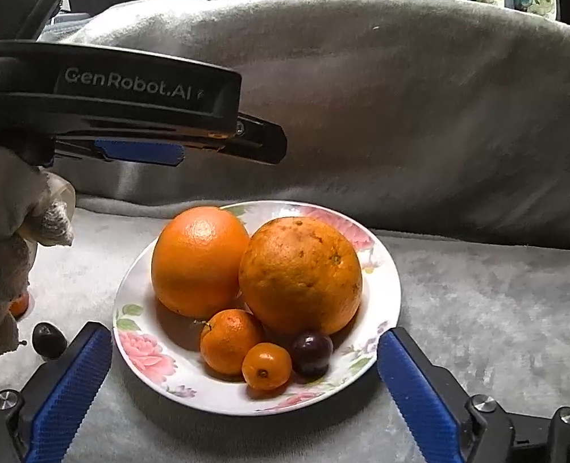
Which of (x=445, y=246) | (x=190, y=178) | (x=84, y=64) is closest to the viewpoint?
(x=84, y=64)

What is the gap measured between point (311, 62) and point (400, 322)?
18.9 centimetres

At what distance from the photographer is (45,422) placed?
0.06m

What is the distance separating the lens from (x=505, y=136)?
8.82 inches

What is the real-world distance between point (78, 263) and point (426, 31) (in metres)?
0.34

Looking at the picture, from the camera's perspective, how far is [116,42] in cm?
25.3

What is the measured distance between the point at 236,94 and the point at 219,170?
0.705 ft

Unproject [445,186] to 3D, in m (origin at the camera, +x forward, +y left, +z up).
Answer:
(0.262, -0.131, 0.036)

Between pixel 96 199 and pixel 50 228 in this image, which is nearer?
pixel 50 228

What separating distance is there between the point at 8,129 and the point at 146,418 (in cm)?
16.3

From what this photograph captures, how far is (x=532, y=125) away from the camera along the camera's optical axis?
211mm

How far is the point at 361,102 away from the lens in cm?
24.4

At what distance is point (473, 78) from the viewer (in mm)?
209

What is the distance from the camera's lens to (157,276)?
0.20 meters

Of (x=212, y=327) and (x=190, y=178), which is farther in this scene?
(x=190, y=178)

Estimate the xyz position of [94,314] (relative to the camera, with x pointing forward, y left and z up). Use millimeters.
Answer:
(232, 143, -64)

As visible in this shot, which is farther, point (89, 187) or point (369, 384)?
point (89, 187)

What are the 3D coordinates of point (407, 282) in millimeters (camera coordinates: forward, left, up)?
(243, -90, -36)

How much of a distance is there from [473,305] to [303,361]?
0.447 feet

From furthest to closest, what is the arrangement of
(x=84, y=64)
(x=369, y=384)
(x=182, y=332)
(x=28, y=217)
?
(x=182, y=332), (x=369, y=384), (x=28, y=217), (x=84, y=64)

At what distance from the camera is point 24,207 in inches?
3.84

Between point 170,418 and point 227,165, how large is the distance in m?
0.21

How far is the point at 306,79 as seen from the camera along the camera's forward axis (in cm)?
24.2
